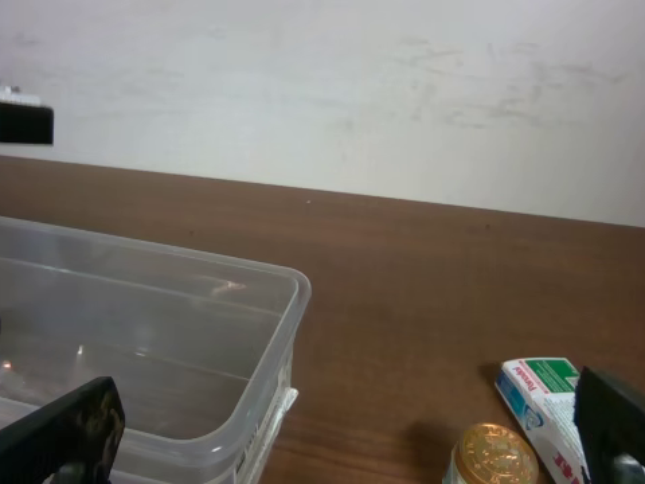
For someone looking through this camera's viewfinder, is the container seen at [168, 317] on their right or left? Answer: Left
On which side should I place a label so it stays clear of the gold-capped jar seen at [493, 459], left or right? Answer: Left
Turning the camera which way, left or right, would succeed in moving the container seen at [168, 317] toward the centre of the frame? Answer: Left
